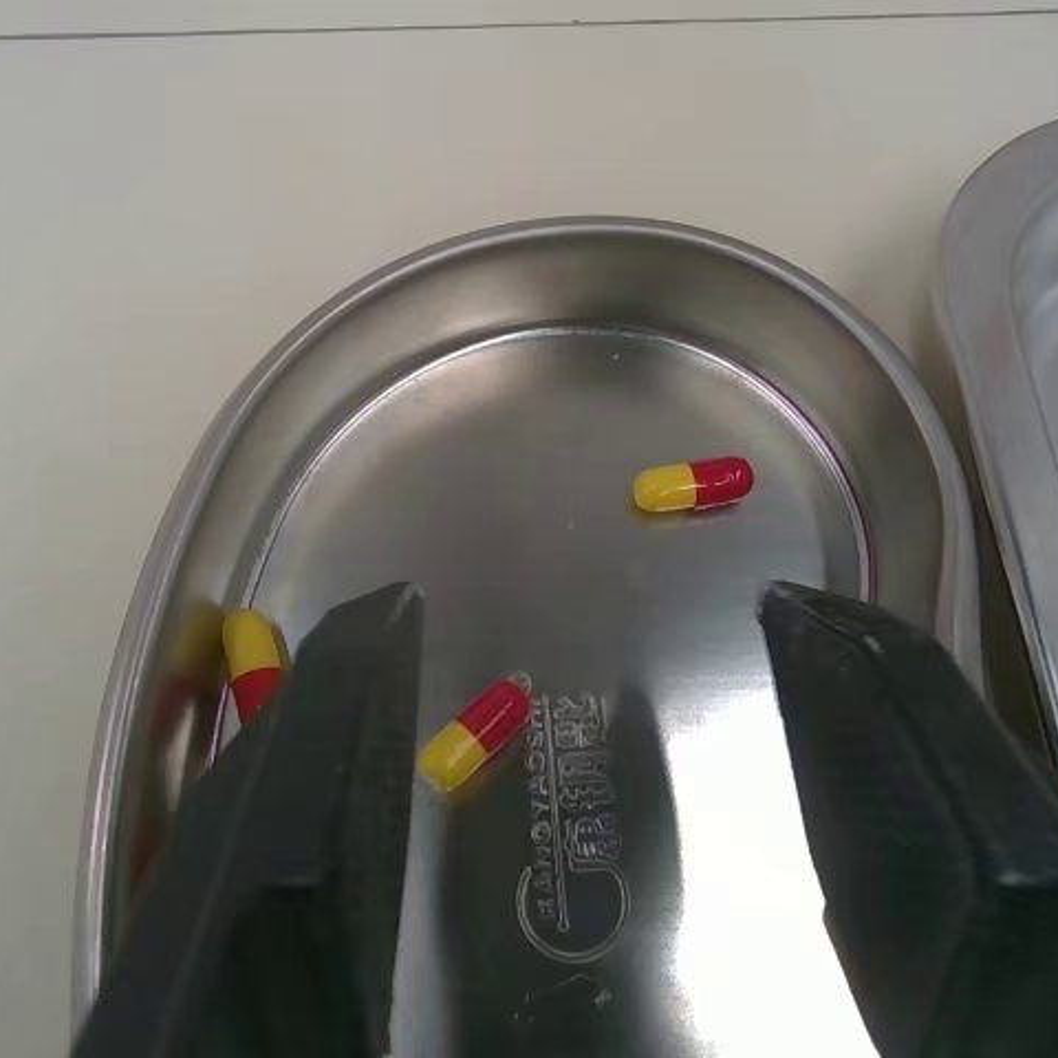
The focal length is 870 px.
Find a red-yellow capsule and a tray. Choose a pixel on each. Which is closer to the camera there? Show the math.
Red-yellow capsule: pixel (490, 721), depth ≈ 13.3 cm
Tray: pixel (446, 435), depth ≈ 15.8 cm
Compare the depths: 13.3 < 15.8
Closer to the camera: red-yellow capsule
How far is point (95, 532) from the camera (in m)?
0.149
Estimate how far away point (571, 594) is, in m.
0.147
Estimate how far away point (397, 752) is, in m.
0.077
